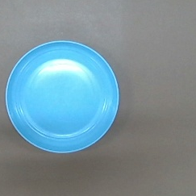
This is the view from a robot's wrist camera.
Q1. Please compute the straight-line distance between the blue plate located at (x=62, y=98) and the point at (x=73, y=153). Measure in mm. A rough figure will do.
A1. Around 107 mm.

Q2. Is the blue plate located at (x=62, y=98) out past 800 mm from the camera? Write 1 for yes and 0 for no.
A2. 0

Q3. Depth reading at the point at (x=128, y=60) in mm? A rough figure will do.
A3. 574 mm, roughly.

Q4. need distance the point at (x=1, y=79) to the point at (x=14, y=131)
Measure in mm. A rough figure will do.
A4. About 99 mm apart.

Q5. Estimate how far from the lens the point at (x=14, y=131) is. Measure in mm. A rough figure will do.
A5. It's about 563 mm away.

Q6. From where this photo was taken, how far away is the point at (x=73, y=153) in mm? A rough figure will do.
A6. It's about 581 mm away.

